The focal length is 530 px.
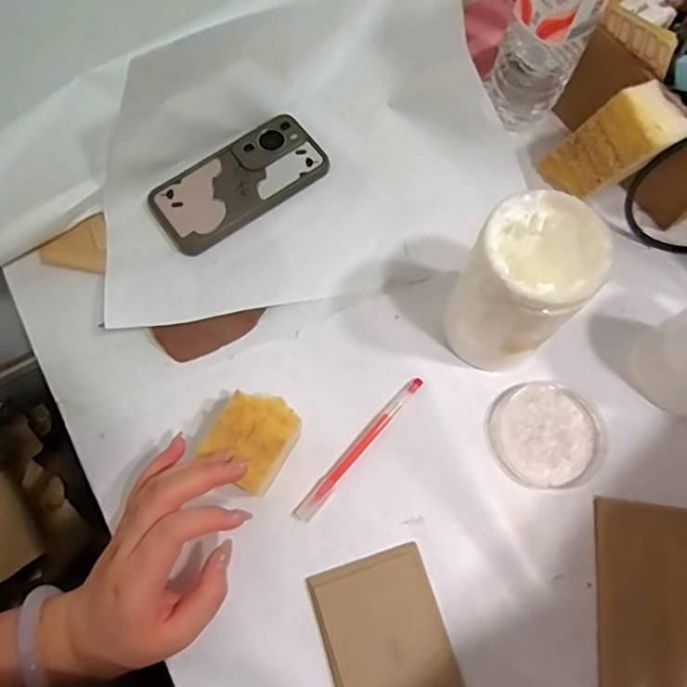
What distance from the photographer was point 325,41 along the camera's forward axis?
0.512 metres

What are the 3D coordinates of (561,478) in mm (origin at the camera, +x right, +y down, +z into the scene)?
(171, 106, 420)

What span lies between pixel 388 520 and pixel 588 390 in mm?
196

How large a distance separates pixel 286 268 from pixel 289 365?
0.296 feet

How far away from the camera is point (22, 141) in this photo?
0.421 metres

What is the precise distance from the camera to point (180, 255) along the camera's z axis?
0.476 m

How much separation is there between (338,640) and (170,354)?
0.843ft

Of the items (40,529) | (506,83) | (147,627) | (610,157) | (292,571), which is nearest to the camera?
(147,627)

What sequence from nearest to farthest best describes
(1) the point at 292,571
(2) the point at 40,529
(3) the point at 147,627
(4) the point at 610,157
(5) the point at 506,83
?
(3) the point at 147,627, (1) the point at 292,571, (4) the point at 610,157, (5) the point at 506,83, (2) the point at 40,529

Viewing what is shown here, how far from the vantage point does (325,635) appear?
14.92 inches

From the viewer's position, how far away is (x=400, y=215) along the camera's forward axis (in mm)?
492

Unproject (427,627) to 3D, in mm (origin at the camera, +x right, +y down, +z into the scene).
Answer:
(59, 199, 375)

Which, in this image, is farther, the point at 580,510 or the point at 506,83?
the point at 506,83

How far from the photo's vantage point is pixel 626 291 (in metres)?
0.473

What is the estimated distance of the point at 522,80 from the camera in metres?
0.505

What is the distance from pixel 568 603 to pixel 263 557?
0.746 feet

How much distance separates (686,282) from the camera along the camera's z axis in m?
0.477

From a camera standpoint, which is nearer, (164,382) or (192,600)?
(192,600)

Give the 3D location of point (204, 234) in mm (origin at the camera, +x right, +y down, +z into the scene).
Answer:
(-125, -98, 481)

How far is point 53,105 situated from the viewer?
1.388ft

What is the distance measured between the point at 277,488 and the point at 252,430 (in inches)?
2.34

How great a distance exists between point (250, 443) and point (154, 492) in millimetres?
73
